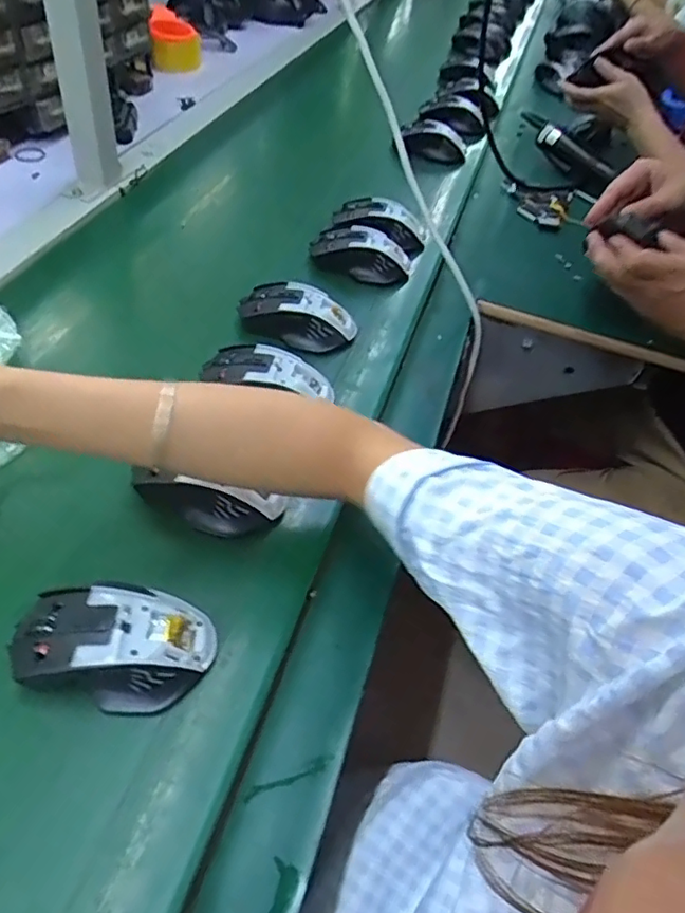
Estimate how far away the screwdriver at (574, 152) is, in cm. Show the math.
Edge pixels: (521, 114), (608, 184)
Physical span across the view ≈ 15.7 cm
Span in pixels = √((608 − 521)² + (184 − 114)²) = 112 px
Focal length ≈ 620 px
Distance from the camera = focal length × physical span / span in pixels = 620 × 15.7 / 112 = 86.9 cm
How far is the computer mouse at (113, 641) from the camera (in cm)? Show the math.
Edge pixels: (8, 649), (218, 649)
Physical span across the view ≈ 12.6 cm
Span in pixels = 218 − 8 = 210 px
Distance from the camera = focal length × physical span / span in pixels = 620 × 12.6 / 210 = 37.2 cm
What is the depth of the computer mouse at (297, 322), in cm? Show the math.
Edge pixels: (243, 298), (354, 340)
Physical span across the view ≈ 11.7 cm
Span in pixels = √((354 − 243)² + (340 − 298)²) = 119 px
Distance from the camera = focal length × physical span / span in pixels = 620 × 11.7 / 119 = 61.0 cm
